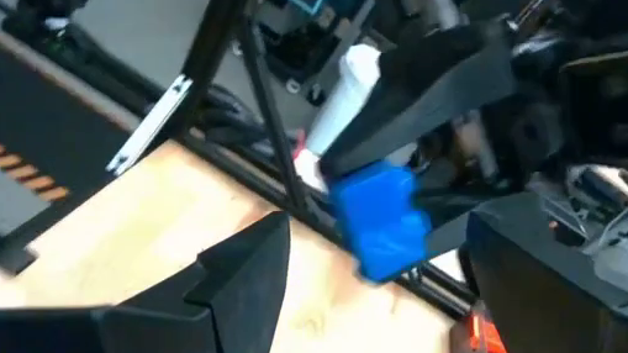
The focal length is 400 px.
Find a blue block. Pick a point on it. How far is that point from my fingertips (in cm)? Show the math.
Where the fingertips would meet: pixel (382, 226), depth ≈ 10.9 cm
Blue block: pixel (386, 226), depth ≈ 11.8 cm
Forward = object depth - fingertip depth = 11.8 - 10.9 = 0.9 cm
Right of the fingertips ≈ 0.2 cm
Down from the fingertips ≈ 0.1 cm
Total distance = sqrt(forward^2 + right^2 + down^2) = sqrt(0.9^2 + 0.2^2 + 0.1^2) = 0.9 cm
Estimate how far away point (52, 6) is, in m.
0.546
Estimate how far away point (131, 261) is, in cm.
43.5
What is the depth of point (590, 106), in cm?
15.9
